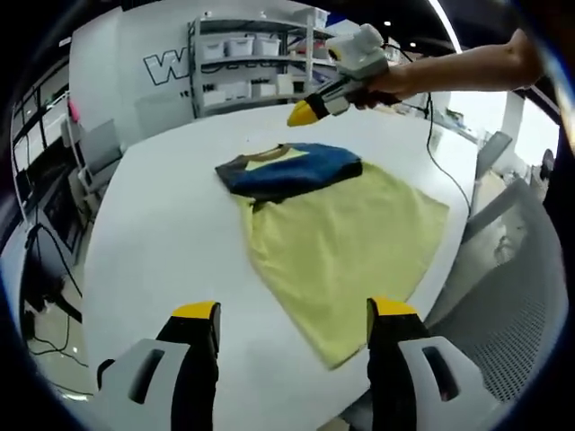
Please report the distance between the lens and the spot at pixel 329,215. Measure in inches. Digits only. 11.1
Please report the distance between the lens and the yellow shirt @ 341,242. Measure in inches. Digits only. 9.6
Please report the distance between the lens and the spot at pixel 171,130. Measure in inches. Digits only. 31.8
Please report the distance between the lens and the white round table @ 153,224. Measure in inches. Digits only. 10.6
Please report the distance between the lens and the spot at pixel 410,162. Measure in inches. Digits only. 18.4
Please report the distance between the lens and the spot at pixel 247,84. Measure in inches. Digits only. 76.7
